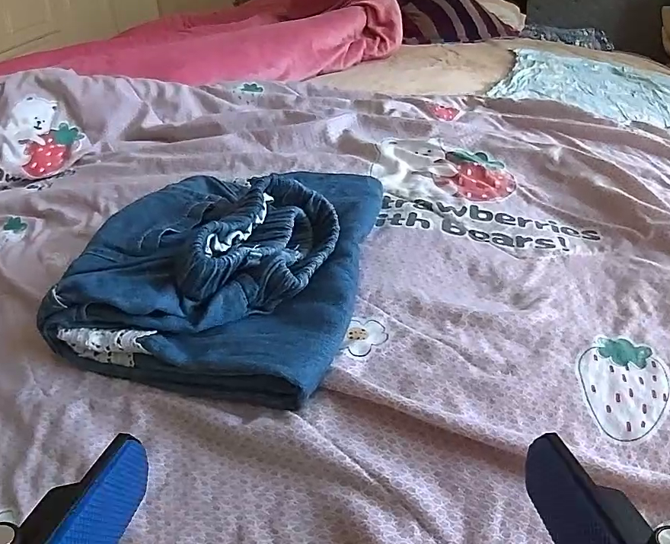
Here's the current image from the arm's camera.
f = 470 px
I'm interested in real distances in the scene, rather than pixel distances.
measured distance point x=247, y=487 to point x=515, y=185 - 36.6 centimetres
deeper of point x=448, y=118 and point x=247, y=487 - Point x=448, y=118
point x=650, y=124 range from camera - 56.3 centimetres
point x=588, y=203 observed depth - 39.2 centimetres
depth order point x=515, y=185 vs point x=260, y=194 - farther - Point x=515, y=185
